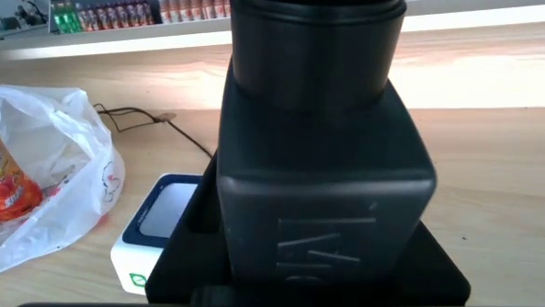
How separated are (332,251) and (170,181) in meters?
0.281

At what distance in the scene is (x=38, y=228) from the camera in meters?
0.329

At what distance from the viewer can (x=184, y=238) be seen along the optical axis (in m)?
0.077

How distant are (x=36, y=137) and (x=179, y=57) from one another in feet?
0.919

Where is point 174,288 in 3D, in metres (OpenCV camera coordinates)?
(-0.022, 0.031, 0.067)

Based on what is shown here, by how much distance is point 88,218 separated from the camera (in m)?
0.352

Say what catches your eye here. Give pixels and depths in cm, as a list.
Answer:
- black bottle [315,145]: 5.6 cm
- scanner [159,233]: 26.7 cm

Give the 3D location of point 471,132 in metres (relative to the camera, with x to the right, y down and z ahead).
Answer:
(0.286, -0.030, 0.434)

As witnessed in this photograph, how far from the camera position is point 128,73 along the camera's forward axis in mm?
617

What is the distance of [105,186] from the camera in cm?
38.0

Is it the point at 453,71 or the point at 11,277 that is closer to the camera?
the point at 11,277

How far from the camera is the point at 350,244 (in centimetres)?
6.1

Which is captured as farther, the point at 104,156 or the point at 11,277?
the point at 104,156

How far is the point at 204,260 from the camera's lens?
0.237ft

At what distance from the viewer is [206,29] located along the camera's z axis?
1.483 ft

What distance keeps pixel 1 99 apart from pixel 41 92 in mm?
56

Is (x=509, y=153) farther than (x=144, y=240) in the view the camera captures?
Yes

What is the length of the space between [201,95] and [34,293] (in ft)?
1.356
